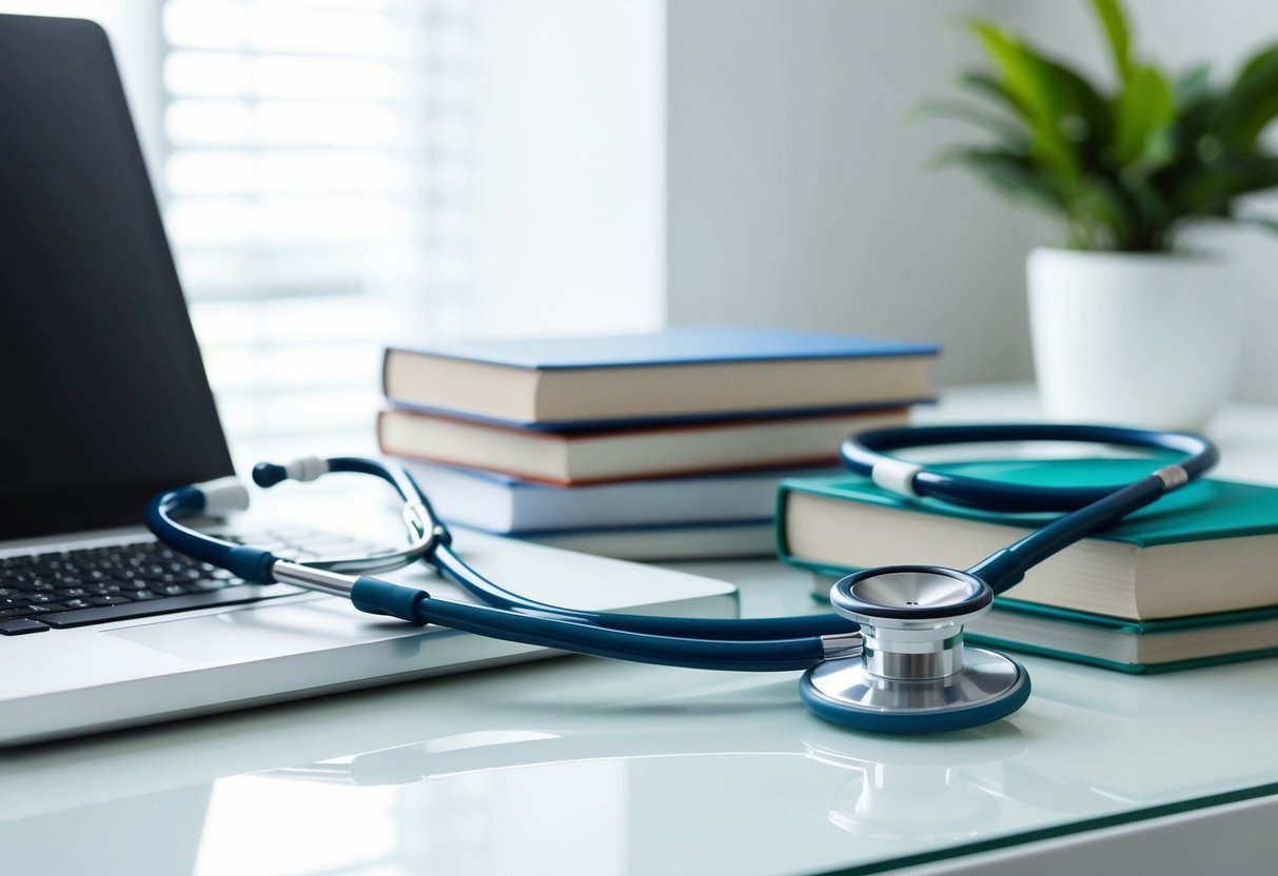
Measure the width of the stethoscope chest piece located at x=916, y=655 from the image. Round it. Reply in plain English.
The stethoscope chest piece located at x=916, y=655 is approximately 2 inches in width.
